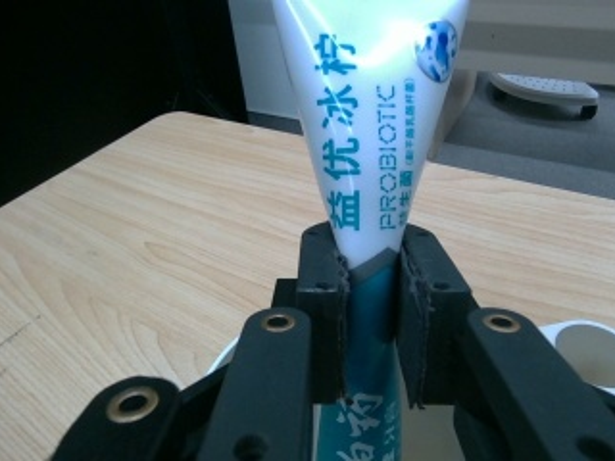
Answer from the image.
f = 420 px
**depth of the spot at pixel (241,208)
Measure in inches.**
About 13.2 in

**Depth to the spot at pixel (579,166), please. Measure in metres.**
About 1.306 m

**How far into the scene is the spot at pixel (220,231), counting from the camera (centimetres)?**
About 31.8 cm

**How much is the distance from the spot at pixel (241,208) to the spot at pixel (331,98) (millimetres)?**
About 265 mm

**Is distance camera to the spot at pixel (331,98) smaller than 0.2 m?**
Yes

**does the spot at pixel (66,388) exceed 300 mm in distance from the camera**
No

